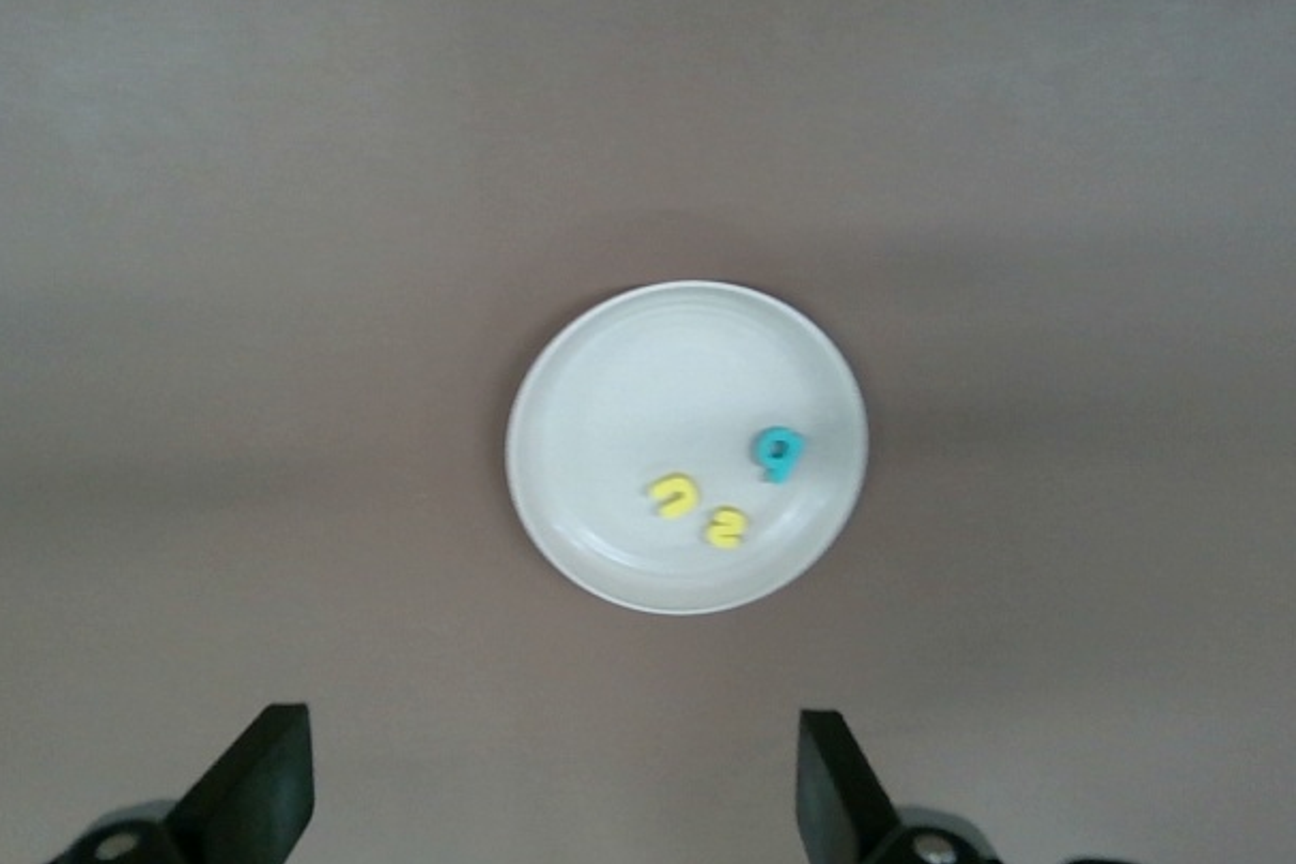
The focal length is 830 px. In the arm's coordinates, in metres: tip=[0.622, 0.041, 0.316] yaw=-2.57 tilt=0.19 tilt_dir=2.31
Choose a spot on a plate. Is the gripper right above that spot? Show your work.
Plate: at (612, 371)
Spot straight below the gripper: (574, 371)
Offset right in the image ≈ 0.022 m
Offset up in the image ≈ -0.002 m
Image right, in the arm's axes = (cos(yaw), sin(yaw)) = (cos(-2.57), sin(-2.57)) = (-0.841, -0.541)
Image up, in the arm's axes = (-sin(yaw), cos(yaw)) = (0.541, -0.841)
Move = offset right × image right + offset up × image up = 0.022 × (-0.841, -0.541) + (-0.002) × (0.541, -0.841) = (-0.020, -0.010) m
Goal = tip + move = (0.622, 0.041) + (-0.020, -0.010) = (0.602, 0.031) m
Distance to move = √((-0.020)² + (-0.010)²) = 0.022 m
Lined up (within 0.02 m)? 0.022 ≥ 0.02, so no
